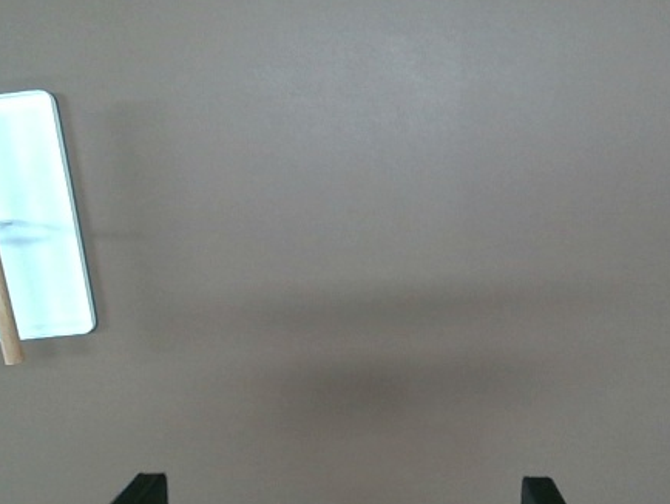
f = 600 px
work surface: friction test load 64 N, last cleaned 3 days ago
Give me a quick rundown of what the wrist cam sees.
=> Mostly a plain grey-brown surface with some soft shadows. At the left edge there's a pale, rounded-corner rectangular object, partly out of frame, with the end of a wooden stick or handle by it. Two dark tips poke in at the bottom edge.
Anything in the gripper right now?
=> No, nothing is visible between the two dark fingers.
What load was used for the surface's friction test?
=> It was 64 N.
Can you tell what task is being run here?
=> Not from this frame, nothing is clearly being done yet.
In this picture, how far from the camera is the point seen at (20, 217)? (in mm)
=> 607
